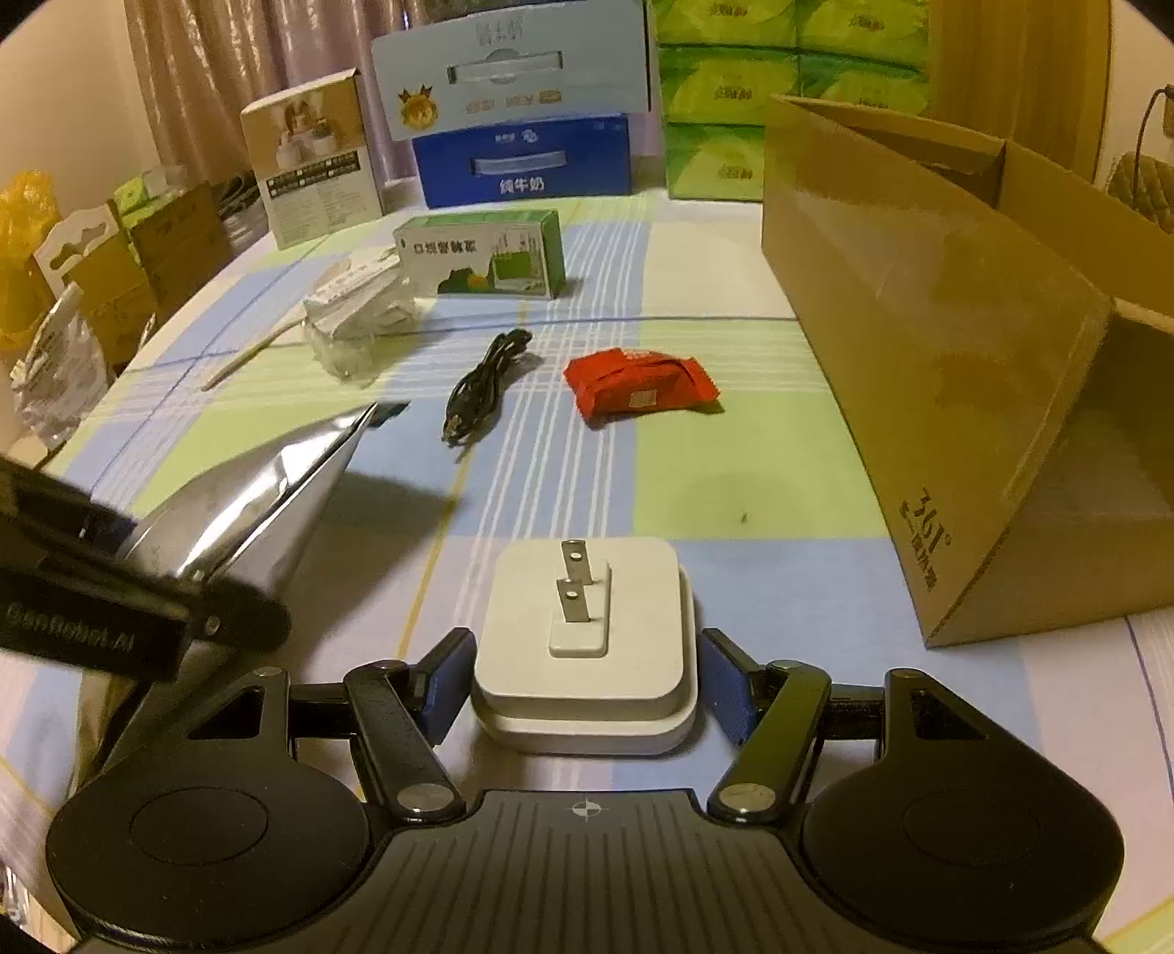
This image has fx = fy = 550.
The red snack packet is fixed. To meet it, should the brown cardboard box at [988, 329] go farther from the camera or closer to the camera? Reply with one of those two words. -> farther
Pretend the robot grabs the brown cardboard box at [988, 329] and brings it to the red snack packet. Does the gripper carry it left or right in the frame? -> left
